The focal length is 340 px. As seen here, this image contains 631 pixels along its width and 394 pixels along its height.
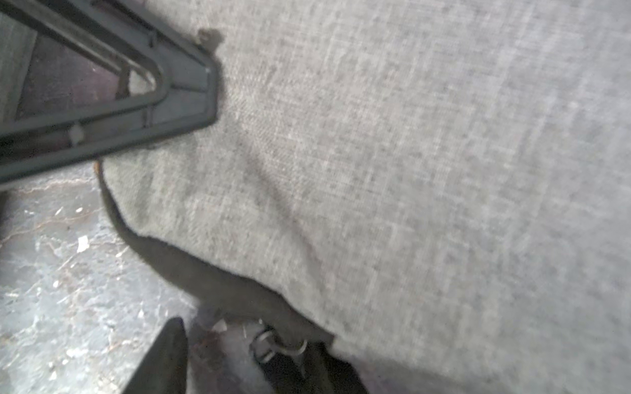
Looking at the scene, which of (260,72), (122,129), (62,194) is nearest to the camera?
(122,129)

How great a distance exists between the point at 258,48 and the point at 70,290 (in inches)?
3.72

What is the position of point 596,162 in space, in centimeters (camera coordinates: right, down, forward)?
(5.8, -0.8, 8.4)

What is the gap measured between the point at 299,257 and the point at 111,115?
0.169 feet

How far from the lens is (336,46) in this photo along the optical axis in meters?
0.09

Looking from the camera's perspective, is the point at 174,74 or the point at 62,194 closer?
the point at 174,74

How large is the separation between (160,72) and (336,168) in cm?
4.7

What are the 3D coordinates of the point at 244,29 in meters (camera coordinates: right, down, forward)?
(-0.019, -0.043, 0.086)

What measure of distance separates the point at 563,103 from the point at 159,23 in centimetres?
9.3

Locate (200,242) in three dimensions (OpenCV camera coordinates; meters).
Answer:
(-0.028, 0.010, 0.079)

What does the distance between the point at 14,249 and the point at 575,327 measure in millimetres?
152

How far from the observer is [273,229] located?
3.26 inches

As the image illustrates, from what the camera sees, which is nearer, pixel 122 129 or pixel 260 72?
pixel 122 129

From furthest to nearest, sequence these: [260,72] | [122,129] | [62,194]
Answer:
[62,194] > [260,72] > [122,129]

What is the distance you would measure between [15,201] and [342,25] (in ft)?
0.41

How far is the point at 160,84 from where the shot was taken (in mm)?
71

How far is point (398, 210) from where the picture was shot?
0.280 ft

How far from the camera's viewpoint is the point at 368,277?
0.279 feet

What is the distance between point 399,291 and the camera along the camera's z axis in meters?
0.09

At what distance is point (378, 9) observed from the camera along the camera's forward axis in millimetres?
89

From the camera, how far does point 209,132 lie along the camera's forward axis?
8.2 centimetres

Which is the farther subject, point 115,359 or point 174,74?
point 115,359

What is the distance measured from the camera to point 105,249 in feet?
0.35
